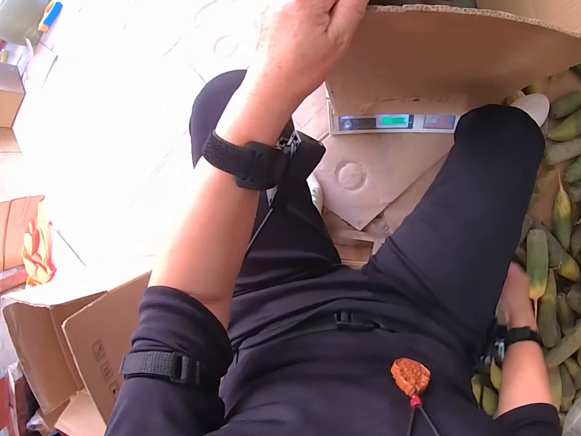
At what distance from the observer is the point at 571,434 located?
23.47 inches

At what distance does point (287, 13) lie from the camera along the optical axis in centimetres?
18.4

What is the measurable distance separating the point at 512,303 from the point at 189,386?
48.5 centimetres

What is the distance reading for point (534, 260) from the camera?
23.88 inches

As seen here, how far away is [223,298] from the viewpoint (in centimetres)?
27.5

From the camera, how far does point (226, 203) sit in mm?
241

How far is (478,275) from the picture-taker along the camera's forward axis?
12.73 inches

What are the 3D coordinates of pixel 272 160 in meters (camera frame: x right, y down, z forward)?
(-0.015, -0.045, 0.249)

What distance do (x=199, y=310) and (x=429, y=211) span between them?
29.9 centimetres

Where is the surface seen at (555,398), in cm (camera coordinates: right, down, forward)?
(69.8, 49.5, 54.0)

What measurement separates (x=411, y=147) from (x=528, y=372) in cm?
60.2

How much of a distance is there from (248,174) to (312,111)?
0.602 m

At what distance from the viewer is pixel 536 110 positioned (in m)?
0.553

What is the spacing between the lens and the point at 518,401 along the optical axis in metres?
0.283

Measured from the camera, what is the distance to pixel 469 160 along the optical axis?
0.351 metres

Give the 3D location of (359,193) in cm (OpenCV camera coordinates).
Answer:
(16.9, -6.0, 77.4)
